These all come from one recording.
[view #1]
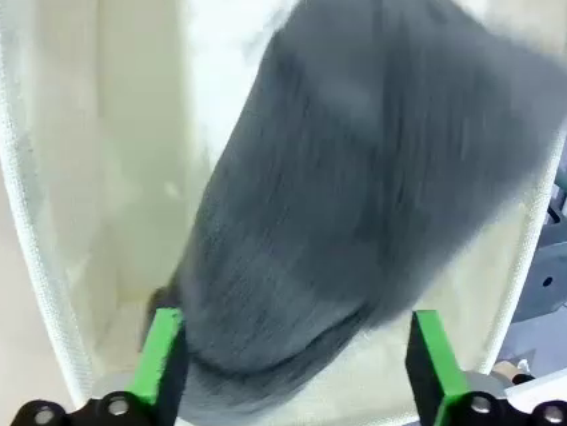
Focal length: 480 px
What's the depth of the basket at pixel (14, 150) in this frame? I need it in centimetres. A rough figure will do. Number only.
14
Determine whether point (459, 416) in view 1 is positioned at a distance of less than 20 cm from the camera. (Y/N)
Y
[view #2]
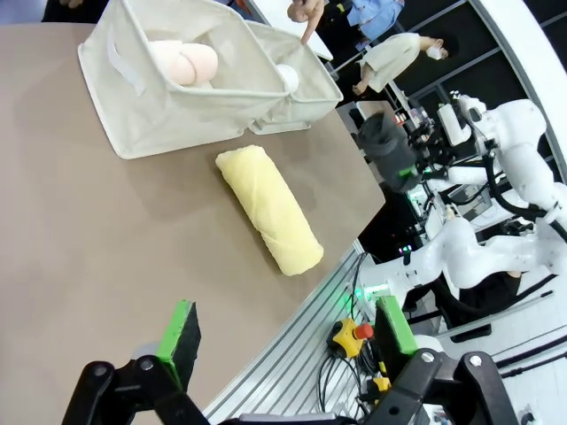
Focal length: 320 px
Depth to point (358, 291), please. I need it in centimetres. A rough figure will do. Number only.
98
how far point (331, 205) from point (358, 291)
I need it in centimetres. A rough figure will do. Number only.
35
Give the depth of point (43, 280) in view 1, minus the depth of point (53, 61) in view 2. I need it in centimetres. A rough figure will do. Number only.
-17
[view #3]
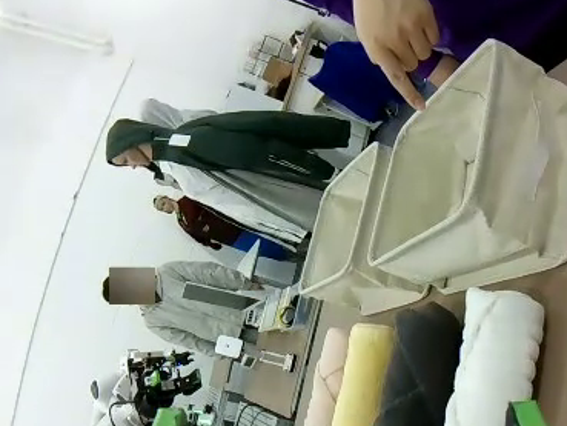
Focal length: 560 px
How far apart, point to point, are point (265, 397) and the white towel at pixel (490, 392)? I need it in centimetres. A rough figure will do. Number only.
219
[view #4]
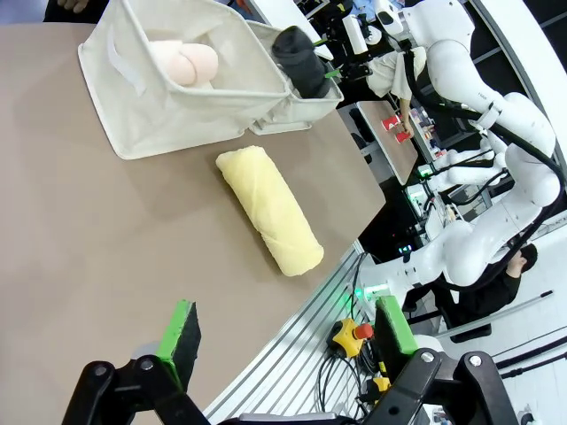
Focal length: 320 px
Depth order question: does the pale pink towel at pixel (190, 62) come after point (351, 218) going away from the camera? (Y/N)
N
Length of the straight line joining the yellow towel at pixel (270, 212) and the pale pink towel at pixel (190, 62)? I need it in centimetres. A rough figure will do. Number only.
27
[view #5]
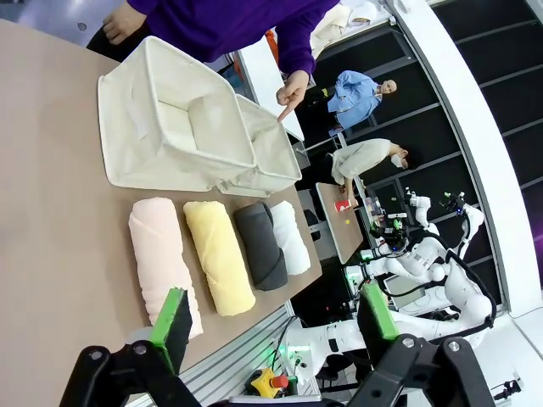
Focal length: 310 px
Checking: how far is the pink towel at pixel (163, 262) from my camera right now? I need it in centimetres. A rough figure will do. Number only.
41
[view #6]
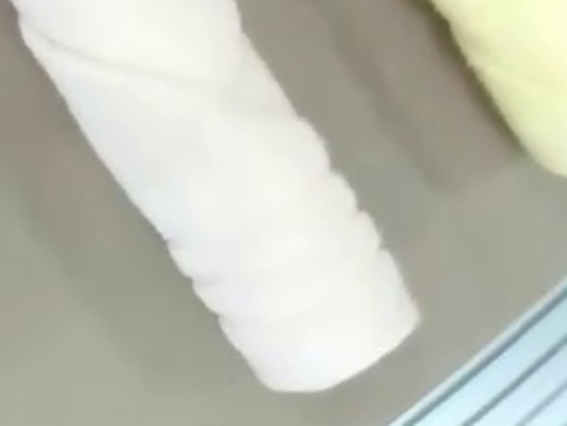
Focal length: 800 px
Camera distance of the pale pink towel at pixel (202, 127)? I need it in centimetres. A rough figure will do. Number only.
29
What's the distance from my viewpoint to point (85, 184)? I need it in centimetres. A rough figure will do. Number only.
34
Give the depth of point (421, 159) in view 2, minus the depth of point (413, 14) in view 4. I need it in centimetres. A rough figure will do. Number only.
12
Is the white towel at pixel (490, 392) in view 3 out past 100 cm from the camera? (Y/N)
N
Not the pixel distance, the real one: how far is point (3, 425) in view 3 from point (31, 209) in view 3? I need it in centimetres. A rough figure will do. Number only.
207
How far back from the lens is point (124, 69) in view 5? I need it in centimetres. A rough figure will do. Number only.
45
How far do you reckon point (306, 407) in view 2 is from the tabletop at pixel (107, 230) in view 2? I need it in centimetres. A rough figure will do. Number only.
56
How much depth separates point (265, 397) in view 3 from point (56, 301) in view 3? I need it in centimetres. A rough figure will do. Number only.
252
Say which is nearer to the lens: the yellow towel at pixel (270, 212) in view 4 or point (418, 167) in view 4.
yellow towel at pixel (270, 212) in view 4
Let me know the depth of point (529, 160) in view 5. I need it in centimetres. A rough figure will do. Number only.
299
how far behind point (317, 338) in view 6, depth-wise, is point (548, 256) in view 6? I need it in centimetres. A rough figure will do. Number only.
9
